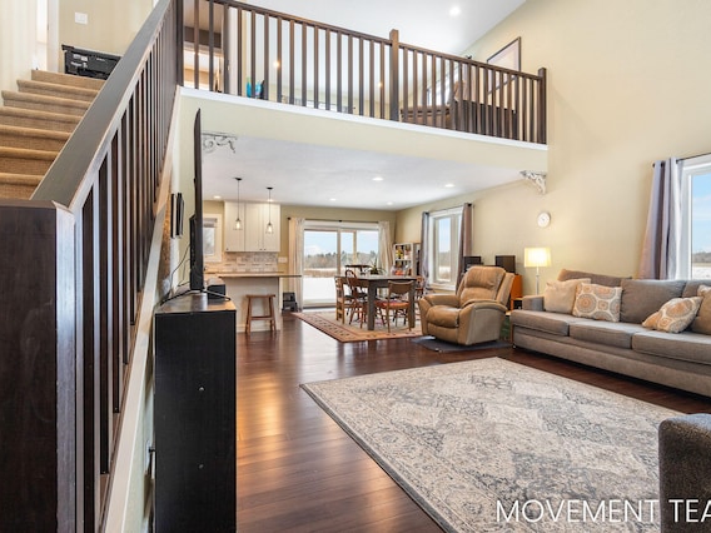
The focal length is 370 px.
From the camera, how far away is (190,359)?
55.2 inches

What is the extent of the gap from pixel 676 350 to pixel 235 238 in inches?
287

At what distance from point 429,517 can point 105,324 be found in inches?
63.3

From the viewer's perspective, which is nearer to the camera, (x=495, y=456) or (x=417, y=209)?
(x=495, y=456)

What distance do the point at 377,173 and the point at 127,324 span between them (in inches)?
192

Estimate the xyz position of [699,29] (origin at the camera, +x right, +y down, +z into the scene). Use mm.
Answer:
(3568, -2465, 3879)

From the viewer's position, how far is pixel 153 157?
1749 mm

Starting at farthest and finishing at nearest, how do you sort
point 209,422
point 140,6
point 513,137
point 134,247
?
point 513,137, point 140,6, point 209,422, point 134,247

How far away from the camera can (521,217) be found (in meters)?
6.10

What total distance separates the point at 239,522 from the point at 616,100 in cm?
581

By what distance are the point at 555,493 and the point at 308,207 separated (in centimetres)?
810

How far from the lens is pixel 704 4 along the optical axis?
3.83 meters

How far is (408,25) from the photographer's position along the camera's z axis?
6616mm

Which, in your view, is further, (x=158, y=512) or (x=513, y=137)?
(x=513, y=137)

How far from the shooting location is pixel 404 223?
9.66m

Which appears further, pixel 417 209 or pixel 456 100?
pixel 417 209

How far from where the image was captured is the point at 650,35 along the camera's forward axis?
4312 mm

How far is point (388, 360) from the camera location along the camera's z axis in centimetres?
427

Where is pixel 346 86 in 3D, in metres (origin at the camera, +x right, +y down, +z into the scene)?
(-0.22, -4.11, 8.53)

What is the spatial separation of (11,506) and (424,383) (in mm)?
3278

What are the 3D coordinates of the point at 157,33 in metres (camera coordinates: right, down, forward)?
(-0.89, -1.04, 1.67)

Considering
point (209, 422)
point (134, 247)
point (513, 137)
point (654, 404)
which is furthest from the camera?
point (513, 137)

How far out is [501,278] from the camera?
5536mm
